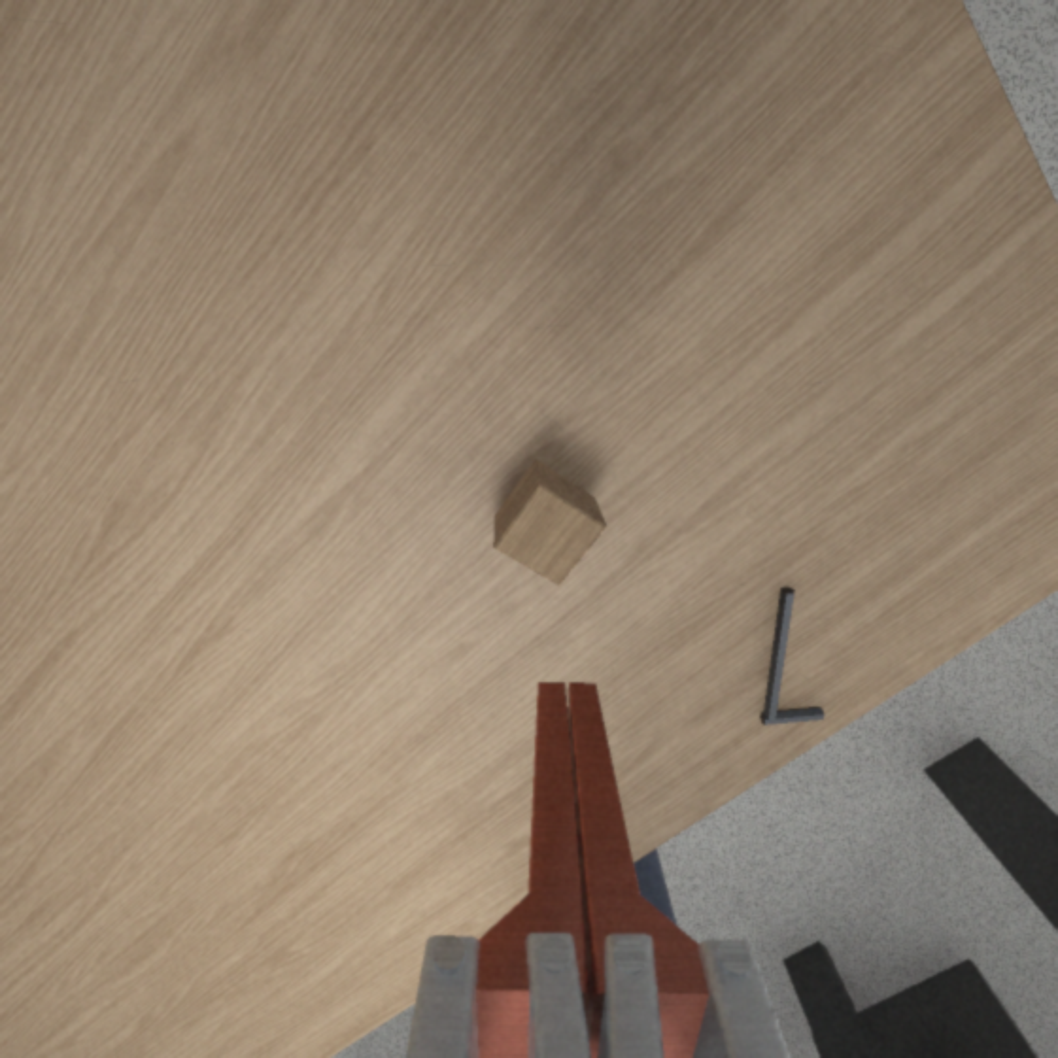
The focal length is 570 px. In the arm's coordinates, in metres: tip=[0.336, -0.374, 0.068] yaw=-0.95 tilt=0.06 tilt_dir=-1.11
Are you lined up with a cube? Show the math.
Cube: pixel (546, 524)
Spot straight below the gripper: (539, 543)
Offset right in the picture ~ 0.003 m
Offset up in the picture ~ 0.008 m
Picture right, in the arm's axes = (cos(yaw), sin(yaw)) = (cos(-0.95), sin(-0.95)) = (0.582, -0.813)
Picture up, in the arm's axes = (-sin(yaw), cos(yaw)) = (0.813, 0.582)
Move = offset right * picture right + offset up * picture up = 0.003 * (0.582, -0.813) + 0.008 * (0.813, 0.582) = (0.008, 0.002) m
Target = tip + move = (0.336, -0.374) + (0.008, 0.002) = (0.344, -0.372) m
Length of the move = sqrt(0.008**2 + 0.002**2) = 0.008 m
Lined up (within 0.02 m)? 0.008 < 0.02, so yes
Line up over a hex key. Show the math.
Hex key: pixel (777, 671)
Spot straight below the gripper: (539, 543)
Offset right in the picture ~ 0.129 m
Offset up in the picture ~ -0.091 m
Picture right, in the arm's axes = (cos(yaw), sin(yaw)) = (cos(-0.95), sin(-0.95)) = (0.582, -0.813)
Picture up, in the arm's axes = (-sin(yaw), cos(yaw)) = (0.813, 0.582)
Move = offset right * picture right + offset up * picture up = 0.129 * (0.582, -0.813) + (-0.091) * (0.813, 0.582) = (0.001, -0.158) m
Target = tip + move = (0.336, -0.374) + (0.001, -0.158) = (0.337, -0.532) m
Length of the move = sqrt(0.001**2 + (-0.158)**2) = 0.158 m
Lined up already (within 0.02 m)? 0.158 >= 0.02, so no
